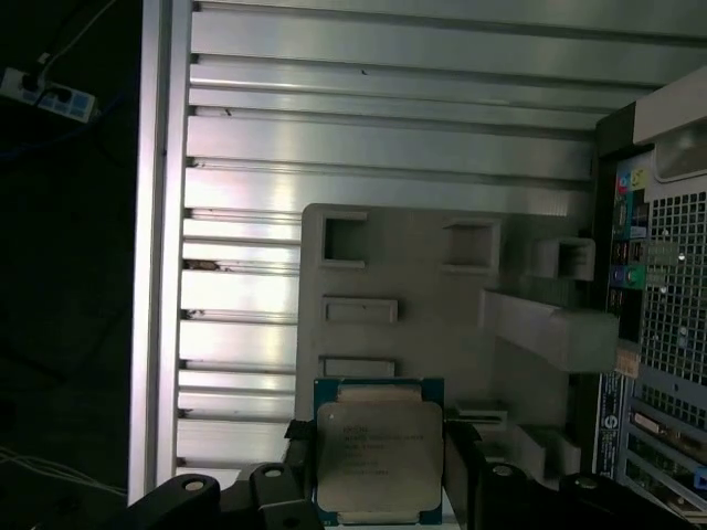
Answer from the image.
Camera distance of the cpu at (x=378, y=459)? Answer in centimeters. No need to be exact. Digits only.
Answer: 14
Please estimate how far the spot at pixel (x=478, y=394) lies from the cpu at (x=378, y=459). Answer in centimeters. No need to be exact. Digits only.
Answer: 23
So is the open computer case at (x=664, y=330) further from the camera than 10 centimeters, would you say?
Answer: Yes.
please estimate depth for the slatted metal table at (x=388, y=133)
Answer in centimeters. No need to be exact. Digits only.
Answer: 34
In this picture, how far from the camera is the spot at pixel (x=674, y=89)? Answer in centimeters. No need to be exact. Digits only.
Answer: 25
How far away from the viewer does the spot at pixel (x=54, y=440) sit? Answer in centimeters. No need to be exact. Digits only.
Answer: 114
